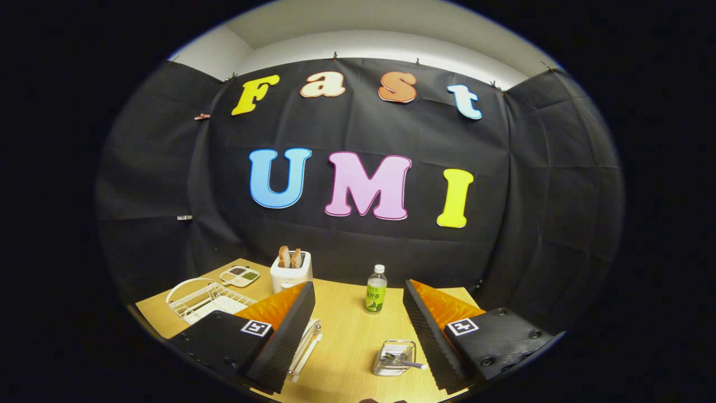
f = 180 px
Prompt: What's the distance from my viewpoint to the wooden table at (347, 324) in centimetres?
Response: 44.8 cm

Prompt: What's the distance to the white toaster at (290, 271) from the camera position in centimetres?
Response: 49.0 cm

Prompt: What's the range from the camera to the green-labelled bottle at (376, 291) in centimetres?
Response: 48.0 cm

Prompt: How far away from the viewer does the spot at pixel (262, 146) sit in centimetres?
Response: 71.9 cm

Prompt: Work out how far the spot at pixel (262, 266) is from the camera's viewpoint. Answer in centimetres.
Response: 73.7 cm

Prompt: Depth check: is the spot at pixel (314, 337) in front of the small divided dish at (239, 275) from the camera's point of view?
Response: yes

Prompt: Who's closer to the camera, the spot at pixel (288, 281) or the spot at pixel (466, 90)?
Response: the spot at pixel (288, 281)

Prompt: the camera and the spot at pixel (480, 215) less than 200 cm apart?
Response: yes

